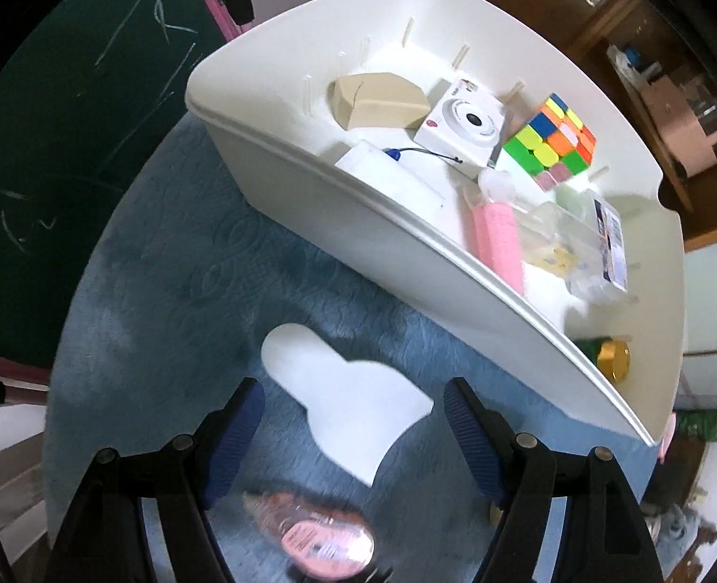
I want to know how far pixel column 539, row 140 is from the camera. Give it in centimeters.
Somewhere near 16.7 cm.
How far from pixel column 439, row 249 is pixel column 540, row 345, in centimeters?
Roughly 5.6 cm.
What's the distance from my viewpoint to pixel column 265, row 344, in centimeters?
The camera is 12.4 cm from pixel column 265, row 344.
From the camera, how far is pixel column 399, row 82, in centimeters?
15.8 cm, roughly.
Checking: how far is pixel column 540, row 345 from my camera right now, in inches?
The depth is 3.6 in.
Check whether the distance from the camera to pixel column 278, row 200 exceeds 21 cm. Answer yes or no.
No
